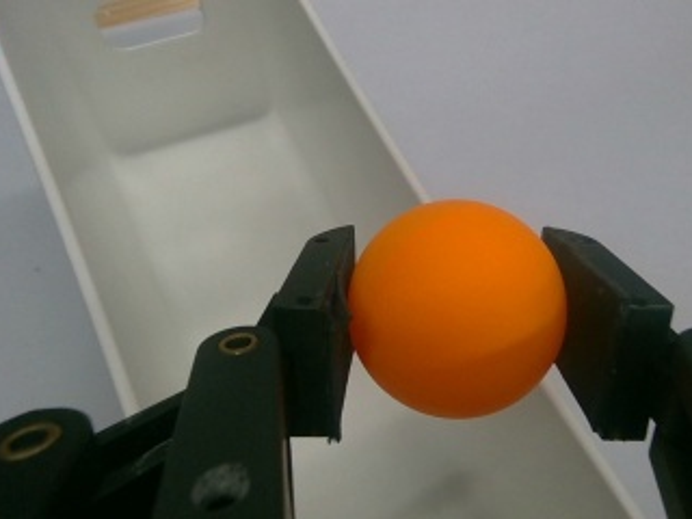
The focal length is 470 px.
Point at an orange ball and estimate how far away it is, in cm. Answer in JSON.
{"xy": [485, 351], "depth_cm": 7.9}
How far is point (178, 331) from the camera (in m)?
0.21
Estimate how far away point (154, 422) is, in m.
0.07
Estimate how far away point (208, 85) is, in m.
0.23
